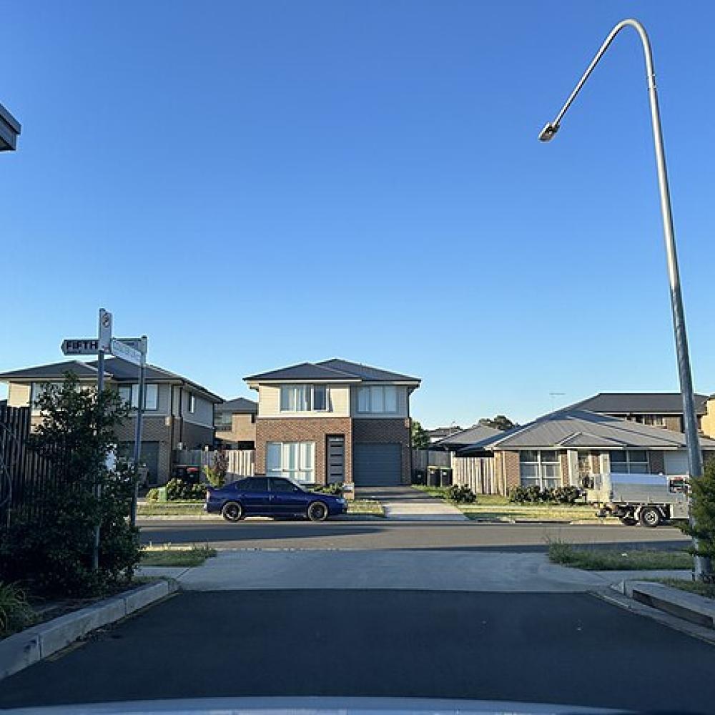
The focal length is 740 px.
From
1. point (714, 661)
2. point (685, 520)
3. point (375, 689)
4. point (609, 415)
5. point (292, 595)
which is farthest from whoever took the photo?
point (609, 415)

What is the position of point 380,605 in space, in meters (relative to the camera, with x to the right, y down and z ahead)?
(0.29, 3.19, 9.58)

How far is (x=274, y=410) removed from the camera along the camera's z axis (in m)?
37.9

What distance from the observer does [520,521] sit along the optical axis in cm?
2672

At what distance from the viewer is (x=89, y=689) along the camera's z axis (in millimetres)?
5652

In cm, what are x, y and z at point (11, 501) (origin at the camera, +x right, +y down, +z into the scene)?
(-417, 174, 898)

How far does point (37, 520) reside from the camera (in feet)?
29.1

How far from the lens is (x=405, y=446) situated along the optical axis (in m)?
39.4

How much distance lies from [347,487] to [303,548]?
15532 millimetres

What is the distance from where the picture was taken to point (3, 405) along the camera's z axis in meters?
9.12

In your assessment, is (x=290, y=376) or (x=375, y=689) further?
(x=290, y=376)

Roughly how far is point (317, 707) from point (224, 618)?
5502 mm

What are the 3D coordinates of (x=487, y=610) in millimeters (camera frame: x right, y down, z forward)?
(1640, 3176, 9352)

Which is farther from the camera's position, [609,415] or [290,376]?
[609,415]

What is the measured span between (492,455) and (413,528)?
21178mm

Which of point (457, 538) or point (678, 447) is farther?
point (678, 447)

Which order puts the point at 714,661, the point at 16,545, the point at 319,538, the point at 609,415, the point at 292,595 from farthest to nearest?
the point at 609,415
the point at 319,538
the point at 292,595
the point at 16,545
the point at 714,661

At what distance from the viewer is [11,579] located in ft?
28.9

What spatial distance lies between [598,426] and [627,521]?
552 inches

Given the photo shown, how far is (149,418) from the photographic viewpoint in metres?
39.3

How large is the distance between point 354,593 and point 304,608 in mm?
1321

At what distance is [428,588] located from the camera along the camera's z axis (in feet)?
36.6

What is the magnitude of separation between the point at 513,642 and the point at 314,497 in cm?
1800
